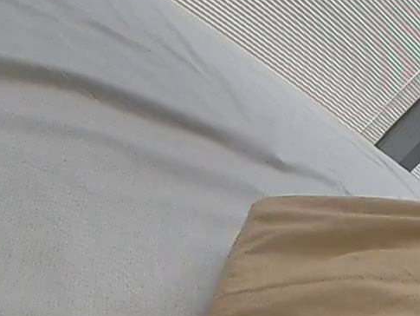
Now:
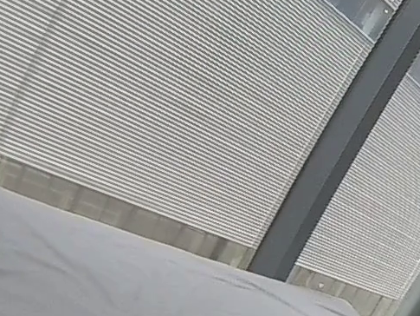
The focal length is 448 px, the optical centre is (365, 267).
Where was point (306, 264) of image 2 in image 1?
out of view
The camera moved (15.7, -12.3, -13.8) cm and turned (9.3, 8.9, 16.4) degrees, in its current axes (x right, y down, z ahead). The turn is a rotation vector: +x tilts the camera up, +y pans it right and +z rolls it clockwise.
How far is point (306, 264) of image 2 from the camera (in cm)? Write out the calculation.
Match in image 1: out of view, so can't triangulate
Estimated depth ≈ 176.3 cm
